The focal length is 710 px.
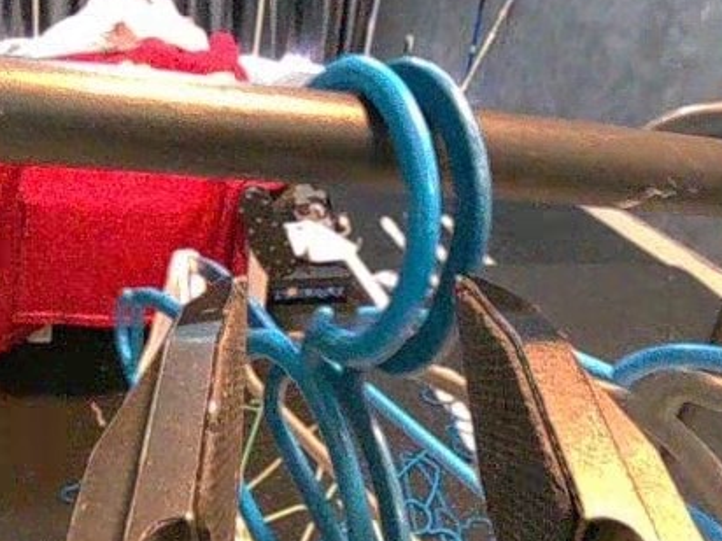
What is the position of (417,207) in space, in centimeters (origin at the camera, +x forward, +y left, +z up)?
(12.2, -1.0, 1.1)

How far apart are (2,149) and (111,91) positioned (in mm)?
19

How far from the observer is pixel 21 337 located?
4.105ft

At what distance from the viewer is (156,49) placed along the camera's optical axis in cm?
154.2

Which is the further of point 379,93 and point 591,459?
point 379,93

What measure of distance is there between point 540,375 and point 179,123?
64mm

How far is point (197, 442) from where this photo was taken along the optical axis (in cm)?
7.4

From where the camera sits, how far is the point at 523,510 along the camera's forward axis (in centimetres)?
8.2

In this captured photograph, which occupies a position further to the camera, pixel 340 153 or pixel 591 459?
pixel 340 153

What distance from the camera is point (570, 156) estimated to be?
0.431 ft

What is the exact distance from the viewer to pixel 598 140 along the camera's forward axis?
0.134m

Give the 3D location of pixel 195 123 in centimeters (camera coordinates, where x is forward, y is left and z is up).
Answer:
(10.8, 2.6, 2.3)

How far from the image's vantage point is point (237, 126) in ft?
0.358

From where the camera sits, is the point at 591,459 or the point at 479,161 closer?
the point at 591,459

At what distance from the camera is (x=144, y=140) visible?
0.355 feet

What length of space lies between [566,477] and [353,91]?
7.0cm

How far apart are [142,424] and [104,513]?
11 mm

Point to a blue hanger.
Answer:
(419,195)
